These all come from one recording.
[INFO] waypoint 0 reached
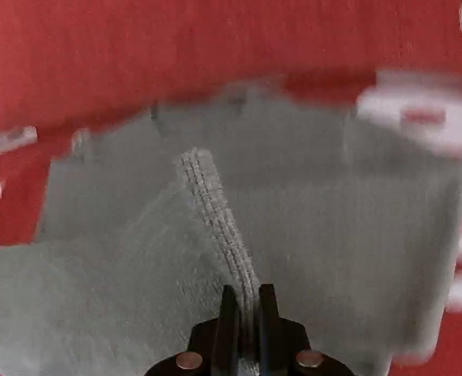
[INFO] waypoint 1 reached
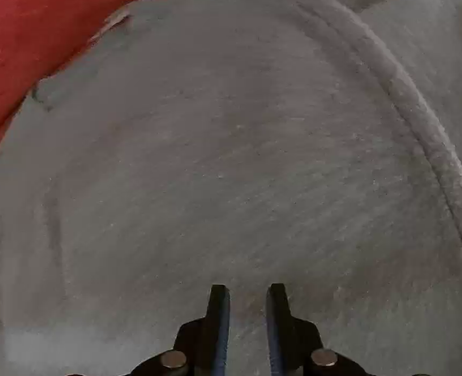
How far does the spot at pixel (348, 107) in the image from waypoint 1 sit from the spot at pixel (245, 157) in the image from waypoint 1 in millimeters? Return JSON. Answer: {"value_mm": 54}
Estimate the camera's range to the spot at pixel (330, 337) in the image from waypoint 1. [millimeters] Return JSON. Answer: {"value_mm": 126}
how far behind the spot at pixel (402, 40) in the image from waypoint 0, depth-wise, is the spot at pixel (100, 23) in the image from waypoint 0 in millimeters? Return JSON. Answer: {"value_mm": 50}
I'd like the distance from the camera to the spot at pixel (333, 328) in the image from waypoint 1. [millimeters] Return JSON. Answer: {"value_mm": 126}
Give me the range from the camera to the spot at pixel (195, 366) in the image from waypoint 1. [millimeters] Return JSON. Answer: {"value_mm": 77}
